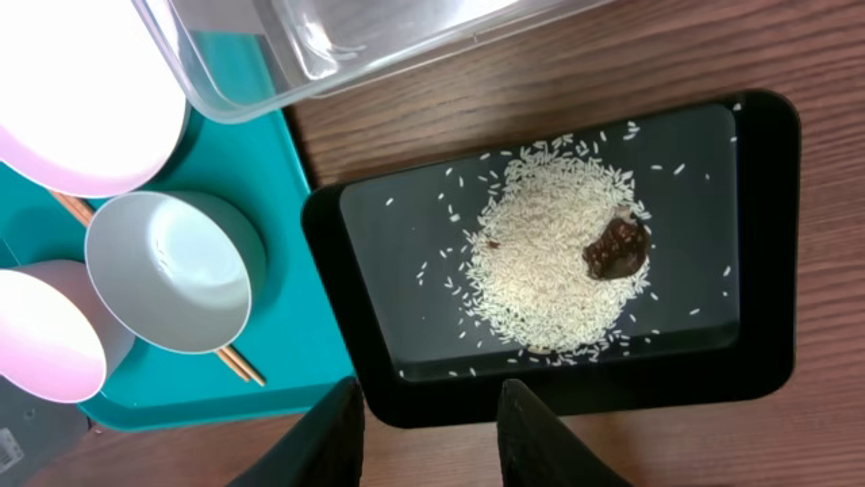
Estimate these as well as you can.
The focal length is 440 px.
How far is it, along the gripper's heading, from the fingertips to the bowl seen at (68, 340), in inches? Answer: About 8.5 inches along the axis.
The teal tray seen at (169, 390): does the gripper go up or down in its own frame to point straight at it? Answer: Move down.
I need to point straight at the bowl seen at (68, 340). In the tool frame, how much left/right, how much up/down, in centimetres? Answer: Go 29.6 centimetres left and 14.9 centimetres down.
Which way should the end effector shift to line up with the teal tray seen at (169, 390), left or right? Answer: My answer: left.
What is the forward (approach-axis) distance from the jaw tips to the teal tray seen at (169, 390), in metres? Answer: About 0.233 metres along the axis.
